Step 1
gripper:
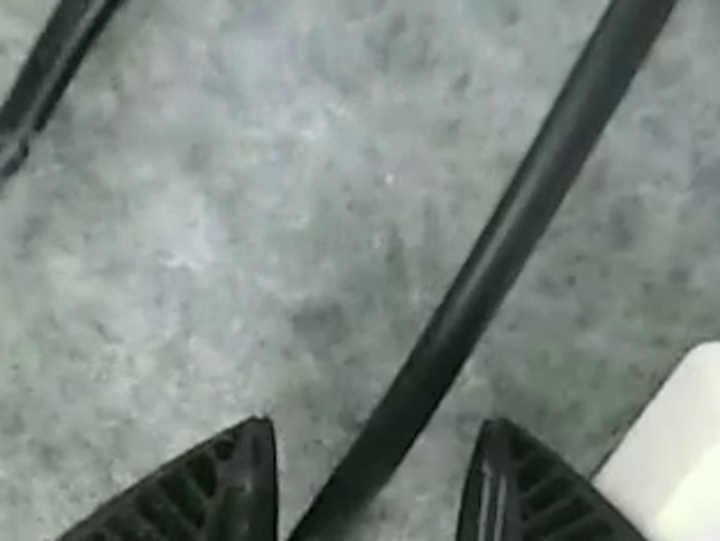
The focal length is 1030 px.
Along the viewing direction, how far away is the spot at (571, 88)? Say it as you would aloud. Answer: eleven centimetres
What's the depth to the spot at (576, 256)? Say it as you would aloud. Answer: twelve centimetres
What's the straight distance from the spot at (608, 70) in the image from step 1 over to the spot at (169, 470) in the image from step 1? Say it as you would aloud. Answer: six centimetres
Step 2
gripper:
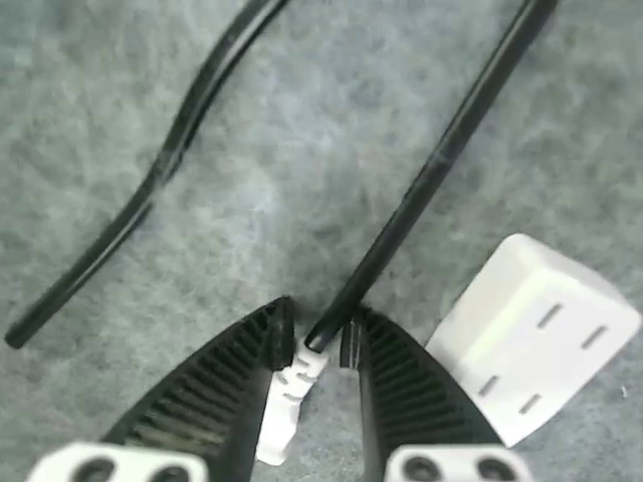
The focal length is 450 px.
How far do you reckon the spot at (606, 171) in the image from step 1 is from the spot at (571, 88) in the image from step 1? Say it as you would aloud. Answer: one centimetre
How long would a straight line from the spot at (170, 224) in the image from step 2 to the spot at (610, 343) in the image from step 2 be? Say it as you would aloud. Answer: ten centimetres
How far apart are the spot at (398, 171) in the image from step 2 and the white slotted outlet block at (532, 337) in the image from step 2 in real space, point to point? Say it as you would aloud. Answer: five centimetres
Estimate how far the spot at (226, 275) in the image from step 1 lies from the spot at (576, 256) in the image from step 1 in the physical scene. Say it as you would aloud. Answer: four centimetres
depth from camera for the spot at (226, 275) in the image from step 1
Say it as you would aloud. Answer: twelve centimetres
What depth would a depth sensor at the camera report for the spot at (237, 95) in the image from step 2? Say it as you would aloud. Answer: ten centimetres
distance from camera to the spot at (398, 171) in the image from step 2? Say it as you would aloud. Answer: ten centimetres
